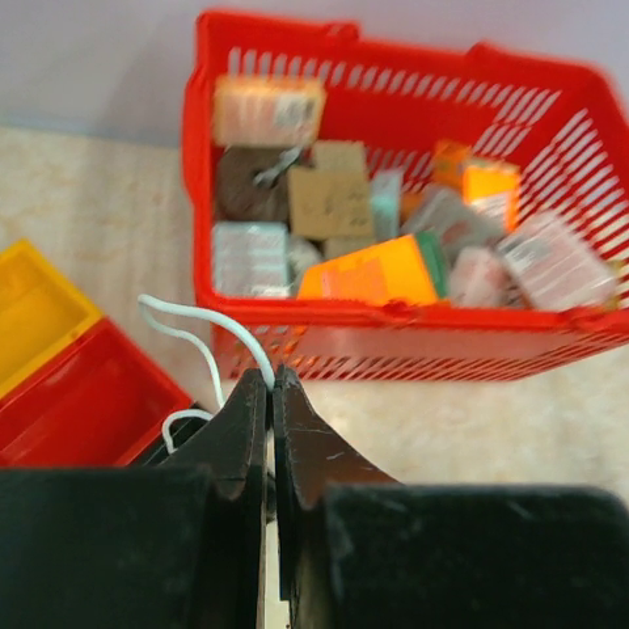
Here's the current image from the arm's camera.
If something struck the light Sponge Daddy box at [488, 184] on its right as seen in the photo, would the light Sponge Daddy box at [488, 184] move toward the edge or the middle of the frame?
the middle
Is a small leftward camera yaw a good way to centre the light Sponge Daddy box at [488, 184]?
no
